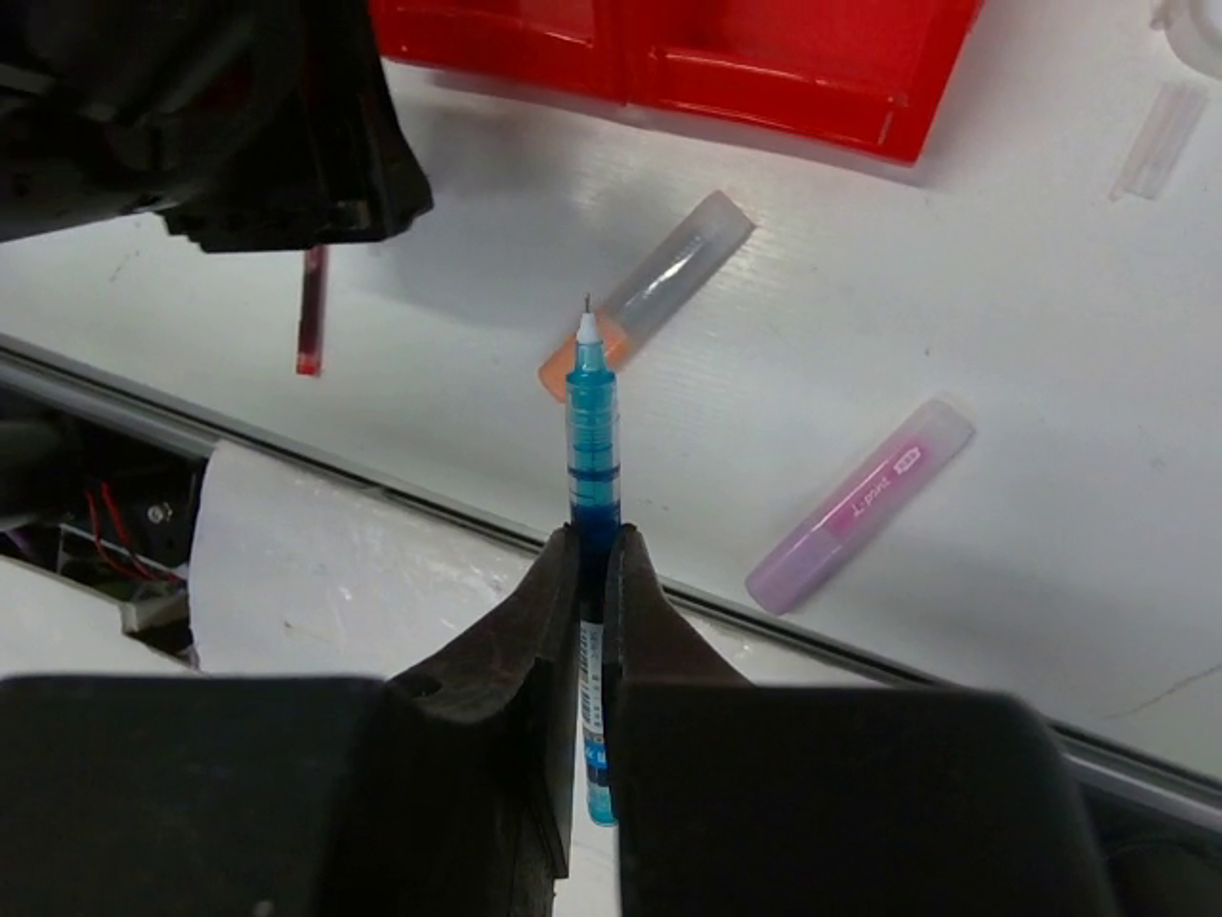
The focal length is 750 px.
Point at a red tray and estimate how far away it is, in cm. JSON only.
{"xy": [888, 48], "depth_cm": 30.5}
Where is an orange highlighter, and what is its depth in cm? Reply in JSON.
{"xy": [701, 243], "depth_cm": 33.2}
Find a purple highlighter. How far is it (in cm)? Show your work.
Location: (930, 438)
Opposite edges: (760, 604), (957, 412)
Span in pixels = √((957 − 760)² + (604 − 412)²) = 275 px
Actual span ≈ 12.0 cm
Distance from the camera = focal length × actual span / span in pixels = 750 × 12.0 / 275 = 32.7 cm
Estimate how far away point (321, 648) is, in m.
0.420
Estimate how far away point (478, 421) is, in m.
0.380
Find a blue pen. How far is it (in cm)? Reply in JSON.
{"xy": [592, 411], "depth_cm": 13.2}
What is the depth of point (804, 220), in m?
0.325
